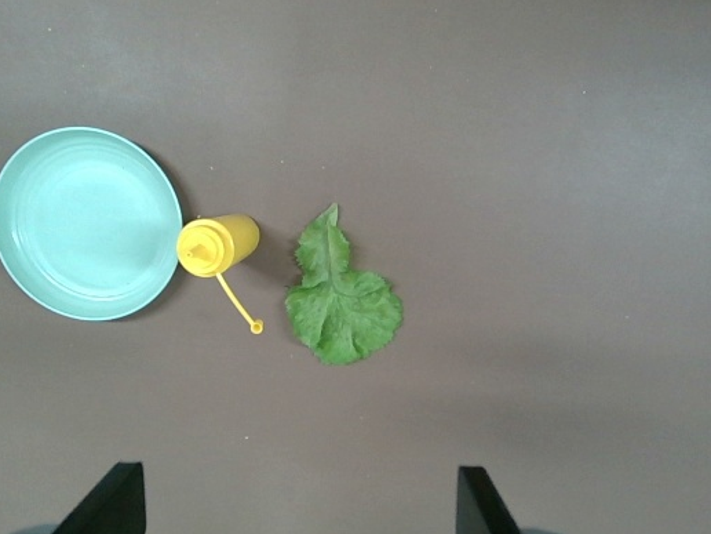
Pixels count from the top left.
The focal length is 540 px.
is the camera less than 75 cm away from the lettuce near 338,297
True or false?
True

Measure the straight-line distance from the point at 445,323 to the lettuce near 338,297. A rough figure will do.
The distance from the point at 445,323 to the lettuce near 338,297 is 12 cm.

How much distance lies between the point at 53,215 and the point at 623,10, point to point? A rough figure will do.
The segment joining the point at 53,215 and the point at 623,10 has a length of 62 cm.

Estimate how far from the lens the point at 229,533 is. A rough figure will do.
Looking through the camera, the point at 229,533 is about 62 cm away.

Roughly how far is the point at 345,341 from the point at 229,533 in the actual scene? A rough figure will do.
The distance separating the point at 345,341 and the point at 229,533 is roughly 28 cm.

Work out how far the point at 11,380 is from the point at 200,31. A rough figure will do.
A straight line from the point at 11,380 to the point at 200,31 would be 44 cm long.

